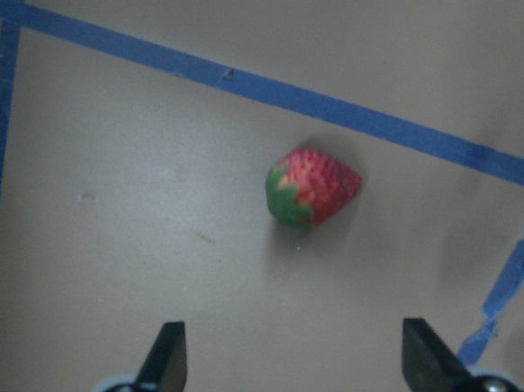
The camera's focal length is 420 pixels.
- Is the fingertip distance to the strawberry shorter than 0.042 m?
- no
